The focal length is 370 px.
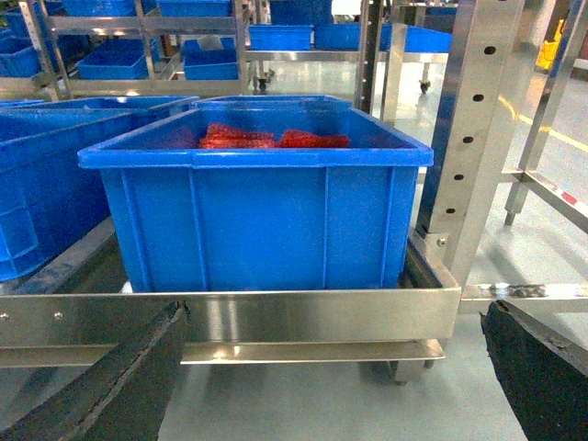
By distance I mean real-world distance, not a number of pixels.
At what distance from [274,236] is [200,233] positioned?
77 mm

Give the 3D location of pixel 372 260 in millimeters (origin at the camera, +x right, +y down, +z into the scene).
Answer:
(82, 36, 415)

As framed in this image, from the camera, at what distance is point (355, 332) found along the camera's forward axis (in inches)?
16.35

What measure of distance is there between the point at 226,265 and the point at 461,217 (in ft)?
1.063

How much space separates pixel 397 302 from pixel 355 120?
1.450 feet

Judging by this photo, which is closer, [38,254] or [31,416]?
[31,416]

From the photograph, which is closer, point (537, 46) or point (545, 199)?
point (537, 46)

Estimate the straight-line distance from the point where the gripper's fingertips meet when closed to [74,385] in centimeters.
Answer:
6.1

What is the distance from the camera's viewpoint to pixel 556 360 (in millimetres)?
77

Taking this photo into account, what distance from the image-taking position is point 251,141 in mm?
742

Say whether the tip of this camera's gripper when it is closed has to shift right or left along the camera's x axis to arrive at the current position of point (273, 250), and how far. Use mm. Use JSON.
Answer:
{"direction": "left", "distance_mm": 37}

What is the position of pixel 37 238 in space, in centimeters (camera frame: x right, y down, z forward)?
(-33.4, 1.2, 46.8)

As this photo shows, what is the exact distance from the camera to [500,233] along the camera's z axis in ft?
3.914

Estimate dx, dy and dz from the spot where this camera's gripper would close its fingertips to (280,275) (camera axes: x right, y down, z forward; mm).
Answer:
(-30, 29, 316)

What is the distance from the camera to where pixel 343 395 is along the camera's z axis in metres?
0.692

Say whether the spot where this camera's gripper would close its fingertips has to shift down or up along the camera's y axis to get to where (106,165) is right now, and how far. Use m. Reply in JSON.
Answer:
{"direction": "up", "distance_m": 0.083}

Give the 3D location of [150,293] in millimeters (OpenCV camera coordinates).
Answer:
(-157, 68, 389)

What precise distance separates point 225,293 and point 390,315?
0.594ft

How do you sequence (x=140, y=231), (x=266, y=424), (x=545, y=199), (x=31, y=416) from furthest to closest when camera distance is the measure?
1. (x=545, y=199)
2. (x=266, y=424)
3. (x=140, y=231)
4. (x=31, y=416)

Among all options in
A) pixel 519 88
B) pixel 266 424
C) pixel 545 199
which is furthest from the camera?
pixel 545 199

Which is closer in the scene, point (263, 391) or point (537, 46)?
point (537, 46)

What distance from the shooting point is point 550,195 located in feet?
3.400

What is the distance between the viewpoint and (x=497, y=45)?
1.273 feet

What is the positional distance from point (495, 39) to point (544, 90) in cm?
86.9

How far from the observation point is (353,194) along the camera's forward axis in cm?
37.6

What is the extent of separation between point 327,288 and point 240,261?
0.345ft

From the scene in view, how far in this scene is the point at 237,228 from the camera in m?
0.389
